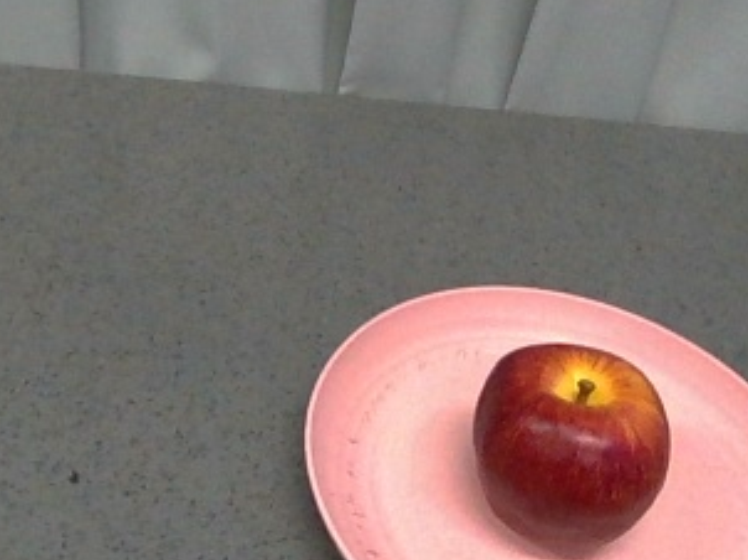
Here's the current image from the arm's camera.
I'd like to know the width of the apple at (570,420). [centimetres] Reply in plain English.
7.5 cm or so.
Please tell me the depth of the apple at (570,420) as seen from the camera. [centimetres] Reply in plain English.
Looks like 38.7 cm.
